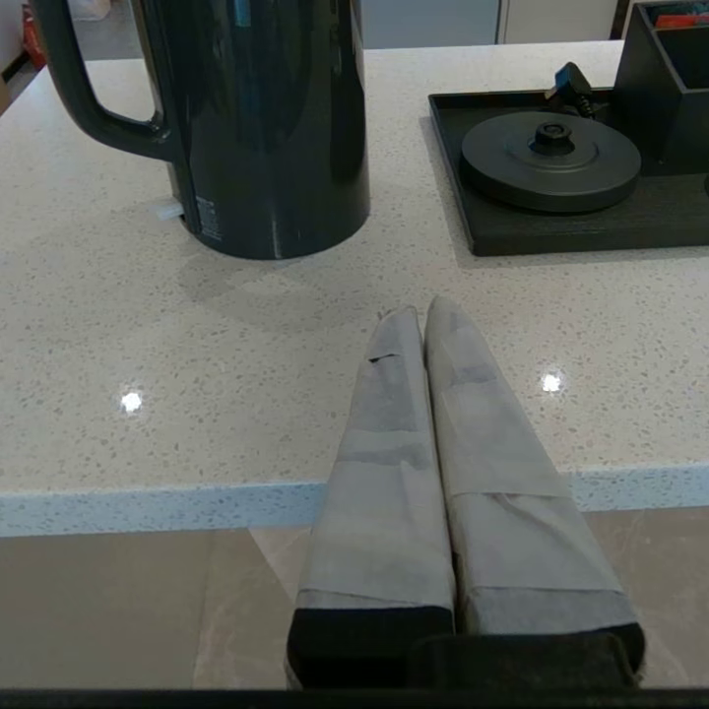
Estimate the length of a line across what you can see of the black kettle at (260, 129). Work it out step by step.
True span ≈ 16.7 cm
Edges: (82, 129), (364, 129)
Span in the image = 364 - 82 = 282 px
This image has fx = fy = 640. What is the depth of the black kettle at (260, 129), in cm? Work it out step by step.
Distance from the camera = focal length × true span / span in the image = 640 × 16.7 / 282 = 37.9 cm
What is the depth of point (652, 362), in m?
0.368
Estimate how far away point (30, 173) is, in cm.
54.4
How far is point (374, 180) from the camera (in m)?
0.519
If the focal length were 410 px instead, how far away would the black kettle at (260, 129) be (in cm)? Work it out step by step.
Distance from the camera = focal length × true span / span in the image = 410 × 16.7 / 282 = 24.3 cm
